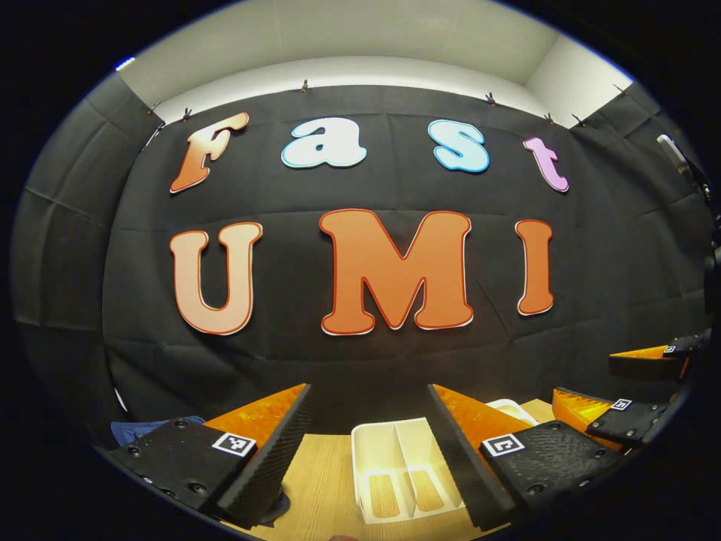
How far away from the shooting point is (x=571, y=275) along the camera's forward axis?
0.535 metres

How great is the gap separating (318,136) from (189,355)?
2.609ft

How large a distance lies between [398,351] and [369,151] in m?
0.595

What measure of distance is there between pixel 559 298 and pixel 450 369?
40.8 cm

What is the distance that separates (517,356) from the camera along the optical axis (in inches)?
20.64

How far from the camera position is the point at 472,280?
549mm

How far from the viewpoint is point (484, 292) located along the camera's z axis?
1.767ft

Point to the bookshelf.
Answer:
(397, 466)

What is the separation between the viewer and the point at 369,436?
1.259ft

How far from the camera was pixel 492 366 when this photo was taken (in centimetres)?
53.9

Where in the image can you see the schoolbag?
(138,428)

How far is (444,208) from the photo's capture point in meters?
0.564

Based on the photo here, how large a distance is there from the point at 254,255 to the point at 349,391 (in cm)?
45.0

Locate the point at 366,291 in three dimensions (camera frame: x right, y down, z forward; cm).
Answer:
(1.3, 5.5, 54.3)

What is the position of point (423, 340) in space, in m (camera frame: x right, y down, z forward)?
(0.156, 0.196, 0.555)

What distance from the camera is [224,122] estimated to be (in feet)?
1.807
